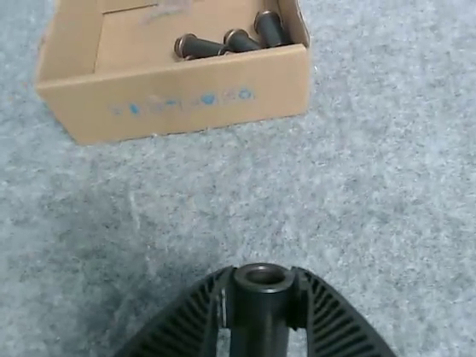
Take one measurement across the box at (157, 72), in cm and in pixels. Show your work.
Actual size ≈ 15.0 cm
Edges: (37, 72), (310, 72)
Apparent size = 310 − 37 = 273 px
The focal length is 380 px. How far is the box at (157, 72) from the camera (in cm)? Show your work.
Distance from the camera = focal length × actual size / apparent size = 380 × 15.0 / 273 = 20.9 cm
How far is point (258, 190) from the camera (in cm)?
21.6
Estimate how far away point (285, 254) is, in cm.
19.4
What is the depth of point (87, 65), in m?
0.268
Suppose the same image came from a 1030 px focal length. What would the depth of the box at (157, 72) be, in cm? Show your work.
Distance from the camera = focal length × actual size / apparent size = 1030 × 15.0 / 273 = 56.6 cm
